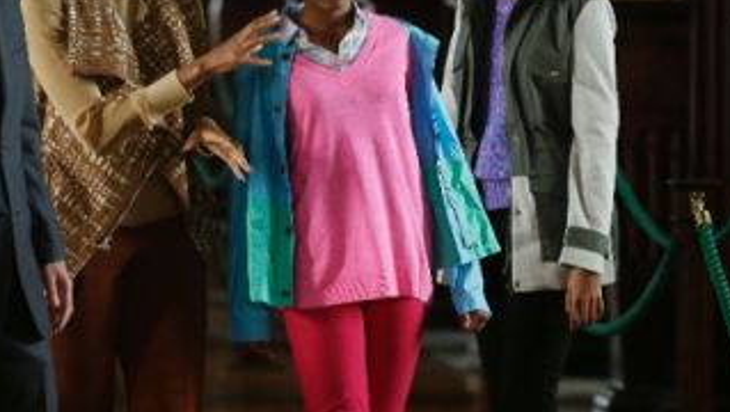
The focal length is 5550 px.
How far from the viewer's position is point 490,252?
11.3m

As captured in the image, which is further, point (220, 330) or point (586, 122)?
point (220, 330)

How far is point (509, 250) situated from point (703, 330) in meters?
0.61

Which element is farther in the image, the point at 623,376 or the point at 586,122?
the point at 623,376

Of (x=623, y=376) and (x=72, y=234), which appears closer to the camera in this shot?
(x=72, y=234)

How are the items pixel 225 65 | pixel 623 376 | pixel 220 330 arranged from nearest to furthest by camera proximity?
pixel 225 65
pixel 623 376
pixel 220 330

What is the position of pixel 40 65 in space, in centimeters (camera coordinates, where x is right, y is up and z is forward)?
(-64, 28, 1094)

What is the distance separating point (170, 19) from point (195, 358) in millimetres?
692

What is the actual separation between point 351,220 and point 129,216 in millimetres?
460

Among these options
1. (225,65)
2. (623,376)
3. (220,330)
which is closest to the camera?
(225,65)

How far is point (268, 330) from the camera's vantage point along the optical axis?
11.1 metres

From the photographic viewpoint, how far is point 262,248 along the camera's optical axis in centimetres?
1095

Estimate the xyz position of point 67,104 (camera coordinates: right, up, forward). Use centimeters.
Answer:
(-58, 20, 1090)

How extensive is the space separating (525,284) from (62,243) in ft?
5.29

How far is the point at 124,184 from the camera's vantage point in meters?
10.9

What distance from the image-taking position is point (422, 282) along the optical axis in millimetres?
11005

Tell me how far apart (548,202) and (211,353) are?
1155 centimetres

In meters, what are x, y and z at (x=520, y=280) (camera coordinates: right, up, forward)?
(0.33, -0.16, 11.70)

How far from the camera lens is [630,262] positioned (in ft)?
63.7

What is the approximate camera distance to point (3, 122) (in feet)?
32.1

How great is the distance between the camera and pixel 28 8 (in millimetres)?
10975

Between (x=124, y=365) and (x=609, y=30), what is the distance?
1322 millimetres

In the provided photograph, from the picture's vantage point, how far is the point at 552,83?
1180cm
